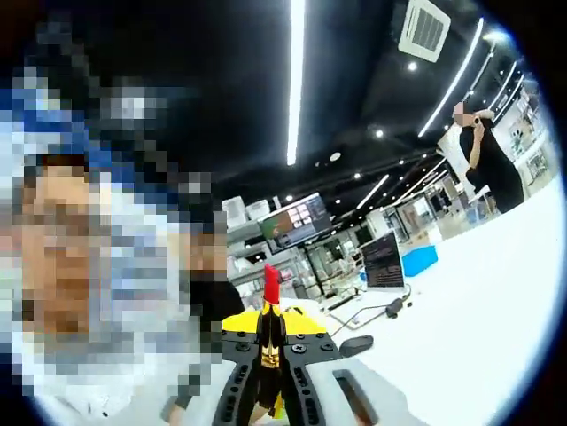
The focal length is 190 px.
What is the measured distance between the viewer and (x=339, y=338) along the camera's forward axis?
0.51 metres

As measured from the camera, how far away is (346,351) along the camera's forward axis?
1.268 feet

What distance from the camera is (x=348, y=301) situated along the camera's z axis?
0.94m

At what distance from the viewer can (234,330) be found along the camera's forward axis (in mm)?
82

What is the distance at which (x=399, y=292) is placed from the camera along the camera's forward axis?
24.38 inches

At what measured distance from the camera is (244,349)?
6.7 cm

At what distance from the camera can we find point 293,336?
81mm
